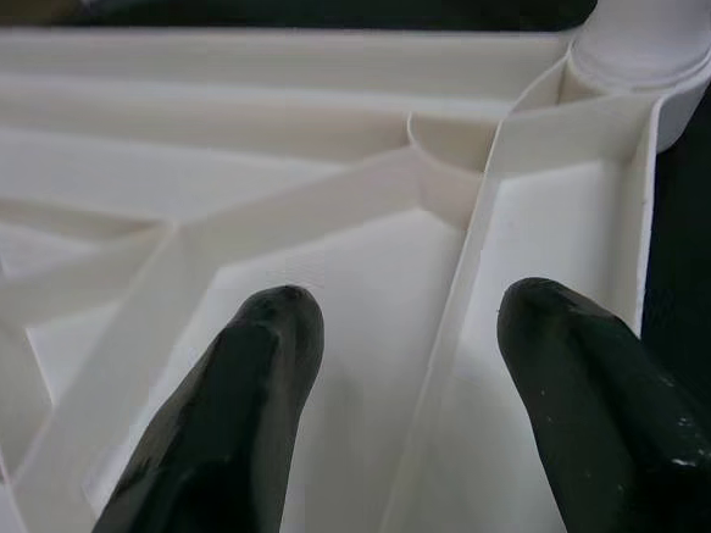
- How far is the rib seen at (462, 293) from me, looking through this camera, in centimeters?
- Looks like 14.6 centimeters.
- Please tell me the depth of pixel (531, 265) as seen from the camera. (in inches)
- The camera is 6.0 inches from pixel (531, 265).
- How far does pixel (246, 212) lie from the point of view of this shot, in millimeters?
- Close to 187 millimeters.
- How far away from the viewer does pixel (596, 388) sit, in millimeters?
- I'd estimate 64 millimeters.
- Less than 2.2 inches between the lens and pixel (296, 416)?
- no
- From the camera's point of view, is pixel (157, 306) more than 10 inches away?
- no
